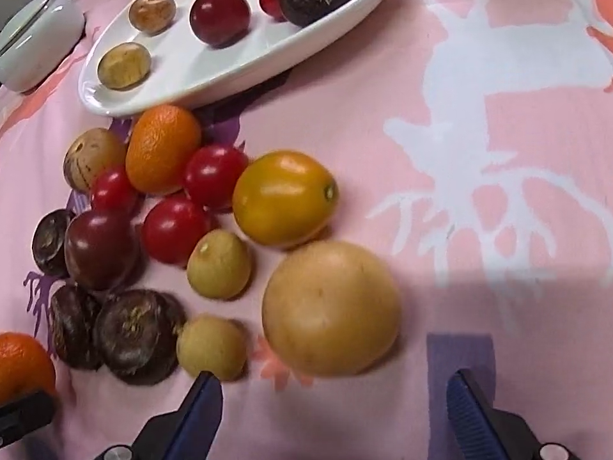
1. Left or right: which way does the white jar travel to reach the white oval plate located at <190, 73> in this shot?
right
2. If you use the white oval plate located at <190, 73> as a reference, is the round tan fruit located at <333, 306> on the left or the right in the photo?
right
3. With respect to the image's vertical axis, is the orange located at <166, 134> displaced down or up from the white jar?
down
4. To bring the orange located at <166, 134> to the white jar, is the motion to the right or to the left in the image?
left
